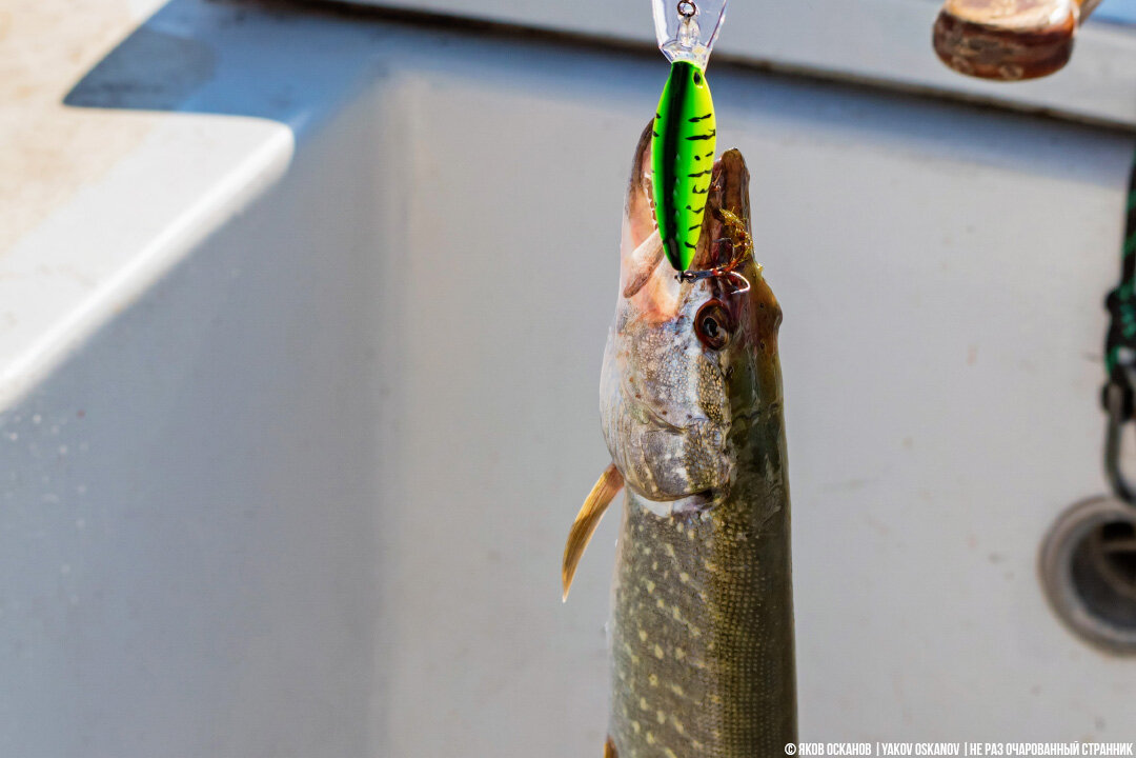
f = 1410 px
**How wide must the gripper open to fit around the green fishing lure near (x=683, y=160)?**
15 millimetres

